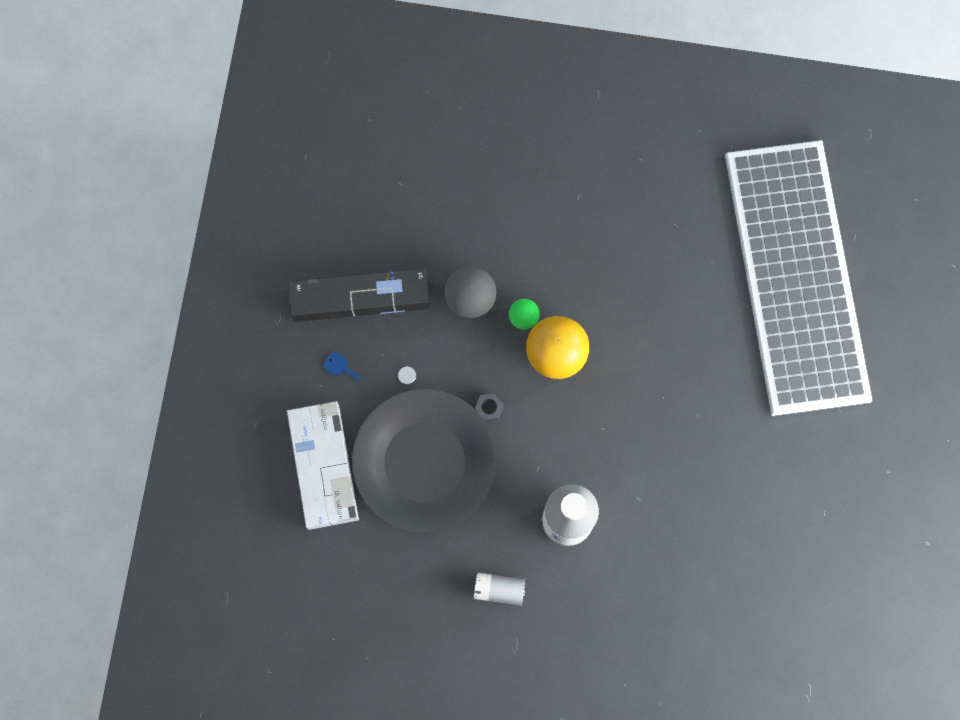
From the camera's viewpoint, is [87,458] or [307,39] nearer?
[307,39]

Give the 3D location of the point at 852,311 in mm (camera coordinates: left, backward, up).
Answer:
(-486, -2035, 63)

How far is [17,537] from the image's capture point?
2.618 meters

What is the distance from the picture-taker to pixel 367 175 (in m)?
2.092

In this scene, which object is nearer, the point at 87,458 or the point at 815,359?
the point at 815,359

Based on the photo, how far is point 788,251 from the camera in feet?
6.723

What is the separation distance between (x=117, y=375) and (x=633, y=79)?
1080 mm

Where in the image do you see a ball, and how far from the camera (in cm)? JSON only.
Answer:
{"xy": [524, 314], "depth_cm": 201.0}

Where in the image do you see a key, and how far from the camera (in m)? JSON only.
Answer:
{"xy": [338, 365], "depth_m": 2.034}

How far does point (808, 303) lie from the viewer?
6.674 feet

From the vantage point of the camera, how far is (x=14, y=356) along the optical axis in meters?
2.683

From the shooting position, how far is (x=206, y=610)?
1.972 meters

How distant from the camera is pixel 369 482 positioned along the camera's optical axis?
6.527 ft

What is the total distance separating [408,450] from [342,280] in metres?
0.236

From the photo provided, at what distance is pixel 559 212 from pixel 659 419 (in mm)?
307

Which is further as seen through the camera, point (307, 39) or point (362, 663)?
point (307, 39)

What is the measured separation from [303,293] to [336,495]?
266mm

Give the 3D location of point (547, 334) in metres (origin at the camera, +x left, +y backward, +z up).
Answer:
(-0.085, -1.971, 0.032)

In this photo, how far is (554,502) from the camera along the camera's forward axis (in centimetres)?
187.3
